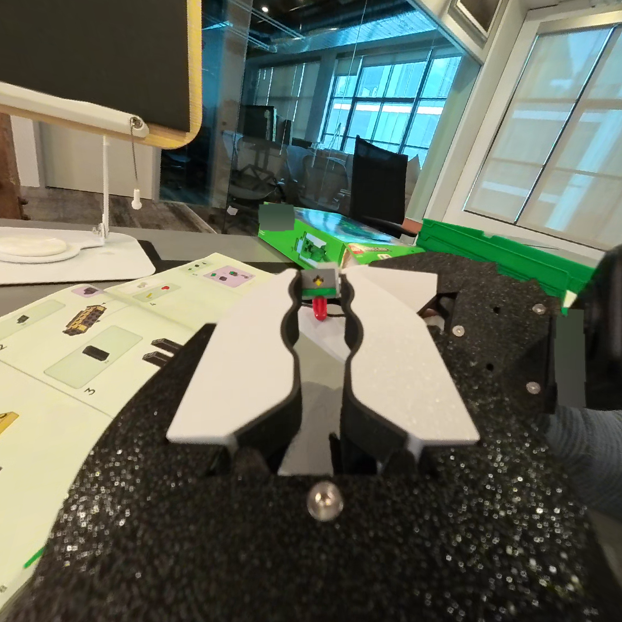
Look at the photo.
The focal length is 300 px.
Question: which one is more distant the dark yellow-rimmed board at (x=82, y=36) or the open instruction booklet at (x=63, y=343)
Answer: The dark yellow-rimmed board.

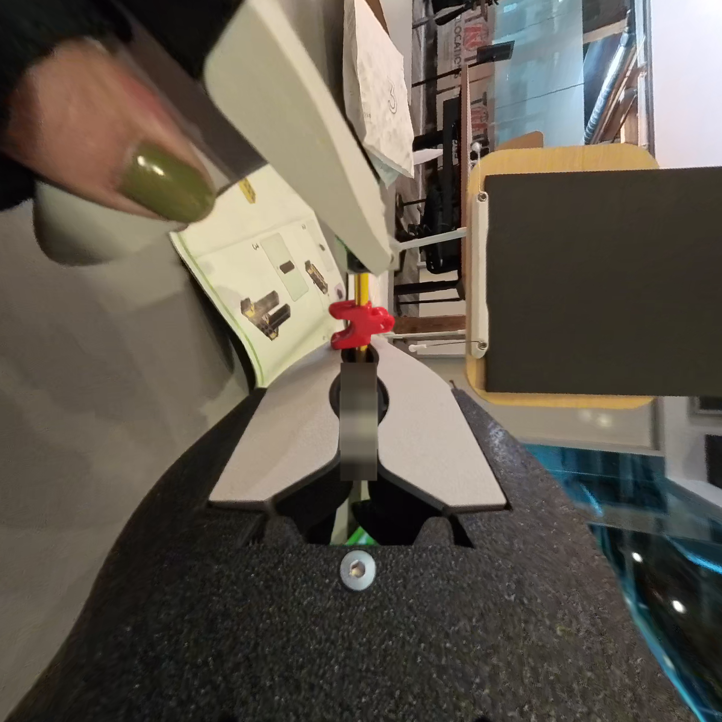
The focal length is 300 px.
Question: which one is more distant the spot at pixel (x=662, y=407) or the spot at pixel (x=6, y=349)
Answer: The spot at pixel (x=662, y=407).

